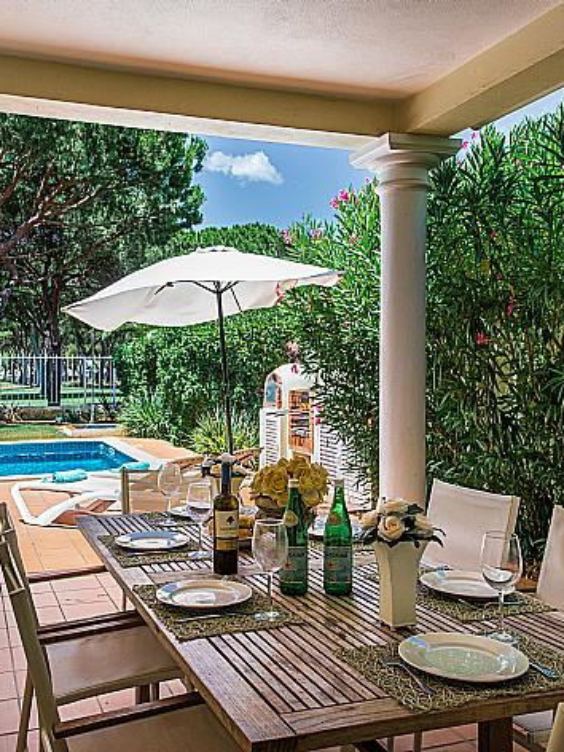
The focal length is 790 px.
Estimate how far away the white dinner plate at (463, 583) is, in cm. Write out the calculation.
Edge pixels: (421, 585), (498, 591)
True span ≈ 20.9 cm
Span in pixels = √((498 − 421)² + (591 − 585)²) = 77 px
Depth = focal length × true span ÷ span in pixels = 790 × 20.9 ÷ 77 = 214.4 cm
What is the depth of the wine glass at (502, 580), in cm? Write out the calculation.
Edge pixels: (502, 531), (502, 642)
True span ≈ 25.0 cm
Span in pixels = 642 − 531 = 111 px
Depth = focal length × true span ÷ span in pixels = 790 × 25.0 ÷ 111 = 177.9 cm
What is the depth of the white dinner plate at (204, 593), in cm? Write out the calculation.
Edge pixels: (155, 593), (252, 593)
True span ≈ 25.0 cm
Span in pixels = 252 − 155 = 97 px
Depth = focal length × true span ÷ span in pixels = 790 × 25.0 ÷ 97 = 203.6 cm
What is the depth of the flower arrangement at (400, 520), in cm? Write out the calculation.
Edge pixels: (356, 533), (444, 533)
True span ≈ 20.7 cm
Span in pixels = 444 − 356 = 88 px
Depth = focal length × true span ÷ span in pixels = 790 × 20.7 ÷ 88 = 185.8 cm
